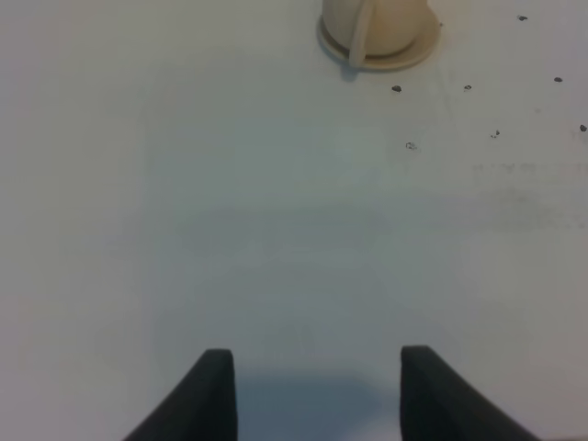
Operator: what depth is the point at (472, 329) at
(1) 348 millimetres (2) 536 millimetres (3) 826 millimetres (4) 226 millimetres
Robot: (1)
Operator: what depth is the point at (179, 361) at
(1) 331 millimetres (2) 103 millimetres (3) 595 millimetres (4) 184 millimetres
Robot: (1)
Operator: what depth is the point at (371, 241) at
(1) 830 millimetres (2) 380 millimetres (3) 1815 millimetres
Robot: (2)
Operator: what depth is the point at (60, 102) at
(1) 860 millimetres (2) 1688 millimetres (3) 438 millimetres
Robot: (3)
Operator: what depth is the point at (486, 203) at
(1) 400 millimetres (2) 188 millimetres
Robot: (1)
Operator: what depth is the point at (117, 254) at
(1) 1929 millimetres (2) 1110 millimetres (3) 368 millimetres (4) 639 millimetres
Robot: (3)
